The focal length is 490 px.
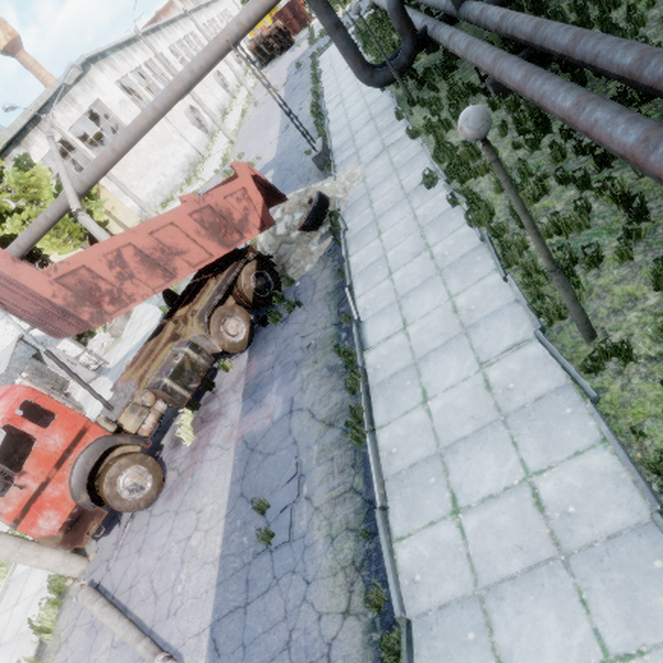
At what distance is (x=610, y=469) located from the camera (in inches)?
196

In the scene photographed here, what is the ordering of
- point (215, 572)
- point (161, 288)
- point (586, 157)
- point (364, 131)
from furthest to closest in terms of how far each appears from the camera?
point (364, 131)
point (161, 288)
point (586, 157)
point (215, 572)

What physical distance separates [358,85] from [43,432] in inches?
841

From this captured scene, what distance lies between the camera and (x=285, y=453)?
9077mm

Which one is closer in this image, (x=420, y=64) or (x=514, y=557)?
(x=514, y=557)

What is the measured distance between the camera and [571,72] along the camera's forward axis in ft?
33.9

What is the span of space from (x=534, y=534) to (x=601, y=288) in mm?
3638

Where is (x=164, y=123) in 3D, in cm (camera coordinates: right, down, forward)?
(-1316, -1654, 4152)

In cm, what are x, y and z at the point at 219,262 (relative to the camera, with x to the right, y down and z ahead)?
(-311, -192, 1430)

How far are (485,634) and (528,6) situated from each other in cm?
1750

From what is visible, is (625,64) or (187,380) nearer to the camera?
(625,64)

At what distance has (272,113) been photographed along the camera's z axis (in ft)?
119

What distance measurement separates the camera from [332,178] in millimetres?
17620

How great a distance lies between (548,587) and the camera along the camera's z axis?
15.2 feet

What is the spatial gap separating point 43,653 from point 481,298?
37.1 feet

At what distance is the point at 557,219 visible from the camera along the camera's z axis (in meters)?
7.70

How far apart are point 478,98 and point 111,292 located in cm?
1097

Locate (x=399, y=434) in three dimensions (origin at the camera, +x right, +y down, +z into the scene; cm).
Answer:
(108, 161, 744)

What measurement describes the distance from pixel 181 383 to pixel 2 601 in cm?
798

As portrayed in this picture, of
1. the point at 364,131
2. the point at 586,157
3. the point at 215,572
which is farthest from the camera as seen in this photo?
the point at 364,131

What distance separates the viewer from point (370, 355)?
9316mm

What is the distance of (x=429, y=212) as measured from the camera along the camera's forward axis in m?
11.4

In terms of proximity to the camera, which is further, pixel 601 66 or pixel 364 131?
pixel 364 131
